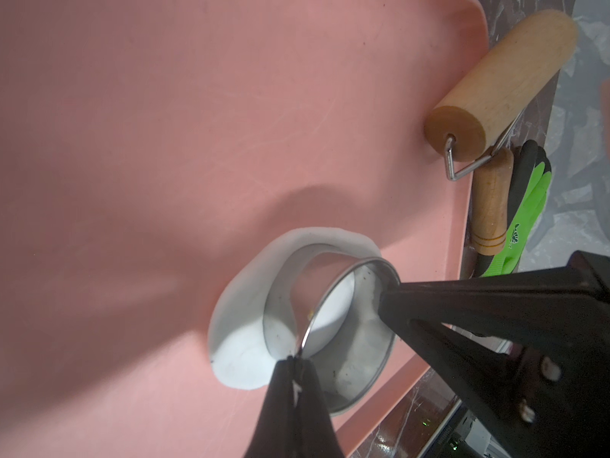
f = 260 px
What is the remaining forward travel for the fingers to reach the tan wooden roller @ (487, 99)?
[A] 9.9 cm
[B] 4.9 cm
[A] 9.9 cm
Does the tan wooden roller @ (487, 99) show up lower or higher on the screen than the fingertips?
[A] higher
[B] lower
[A] higher
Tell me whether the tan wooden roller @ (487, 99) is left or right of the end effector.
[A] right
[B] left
[A] right
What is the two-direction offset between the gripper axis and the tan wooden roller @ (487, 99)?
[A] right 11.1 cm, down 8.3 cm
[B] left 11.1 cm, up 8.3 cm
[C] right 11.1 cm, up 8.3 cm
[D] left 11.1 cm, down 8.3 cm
[C] right 11.1 cm, up 8.3 cm
